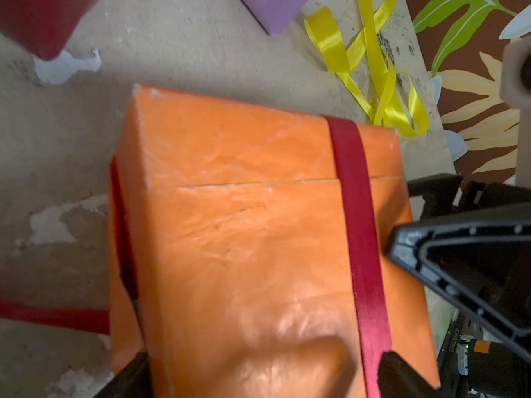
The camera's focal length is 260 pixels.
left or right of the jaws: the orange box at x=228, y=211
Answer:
left
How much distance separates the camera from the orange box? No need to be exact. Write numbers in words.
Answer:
nine centimetres
